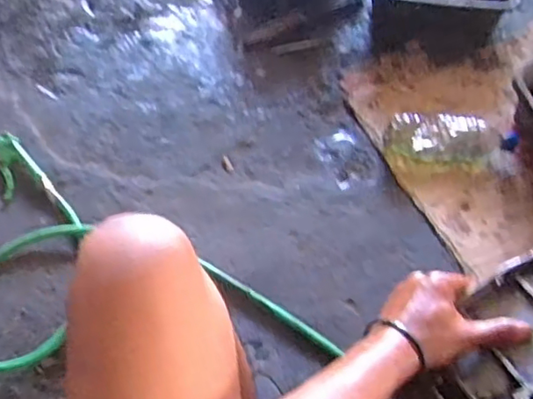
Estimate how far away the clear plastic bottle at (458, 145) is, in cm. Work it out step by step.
Edges: (382, 136), (518, 142)
True span ≈ 23.4 cm
Span in the image = √((518 − 382)² + (142 − 136)²) = 136 px
Focal length ≈ 590 px
Depth = focal length × true span ÷ span in the image = 590 × 23.4 ÷ 136 = 101.5 cm
